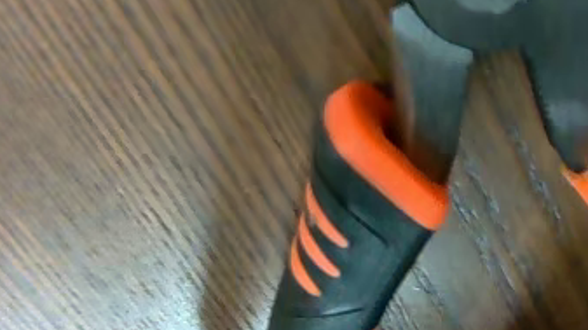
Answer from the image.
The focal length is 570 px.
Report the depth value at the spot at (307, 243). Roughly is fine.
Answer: ~0.07 m
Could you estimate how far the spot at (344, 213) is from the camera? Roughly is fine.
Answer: ~0.06 m
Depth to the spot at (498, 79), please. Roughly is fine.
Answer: ~0.07 m
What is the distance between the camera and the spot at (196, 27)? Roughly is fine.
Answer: ~0.07 m
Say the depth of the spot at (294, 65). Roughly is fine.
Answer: ~0.07 m
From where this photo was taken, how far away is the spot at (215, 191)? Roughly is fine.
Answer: ~0.09 m
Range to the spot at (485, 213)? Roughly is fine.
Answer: ~0.08 m
